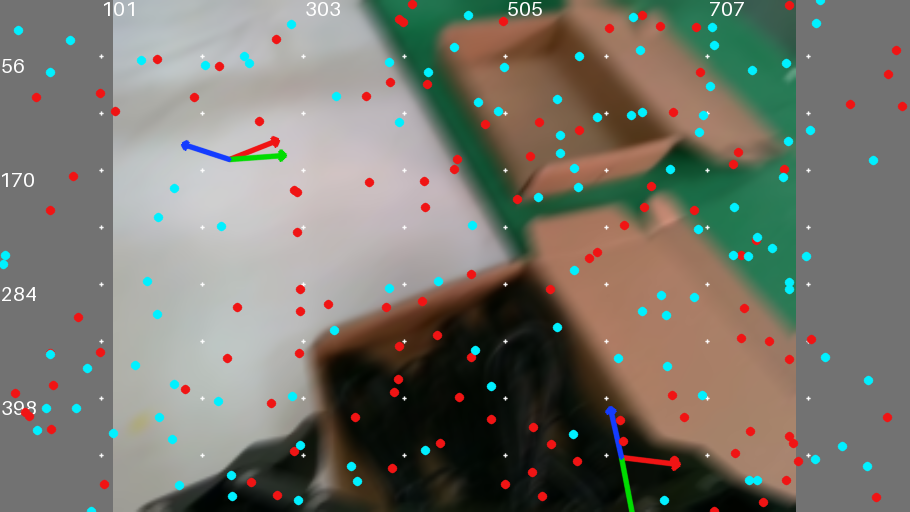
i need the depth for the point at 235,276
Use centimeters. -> 36.3
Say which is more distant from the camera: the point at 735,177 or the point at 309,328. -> point at 735,177
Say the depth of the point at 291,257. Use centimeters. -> 38.0
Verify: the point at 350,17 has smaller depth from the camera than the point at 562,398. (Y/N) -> N
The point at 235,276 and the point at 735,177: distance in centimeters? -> 56.1
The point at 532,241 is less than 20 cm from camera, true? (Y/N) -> N
